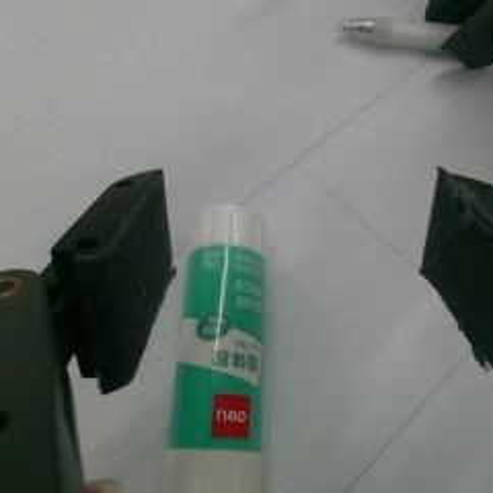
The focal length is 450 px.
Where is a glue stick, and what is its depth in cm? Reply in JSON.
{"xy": [212, 465], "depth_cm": 10.8}
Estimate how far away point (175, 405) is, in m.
0.118
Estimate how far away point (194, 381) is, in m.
0.118
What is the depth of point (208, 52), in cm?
20.6
